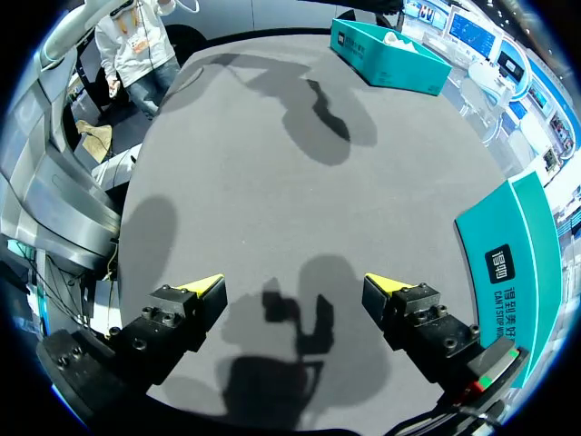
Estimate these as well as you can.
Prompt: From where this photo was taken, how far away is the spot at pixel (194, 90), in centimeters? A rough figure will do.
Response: 43 cm

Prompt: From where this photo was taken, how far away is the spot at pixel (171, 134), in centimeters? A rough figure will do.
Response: 35 cm

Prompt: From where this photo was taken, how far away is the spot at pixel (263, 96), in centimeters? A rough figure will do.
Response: 39 cm

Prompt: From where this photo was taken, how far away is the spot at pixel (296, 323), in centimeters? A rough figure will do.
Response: 21 cm

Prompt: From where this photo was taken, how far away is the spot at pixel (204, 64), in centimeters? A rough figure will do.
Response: 53 cm

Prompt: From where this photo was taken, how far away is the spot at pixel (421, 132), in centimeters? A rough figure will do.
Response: 35 cm

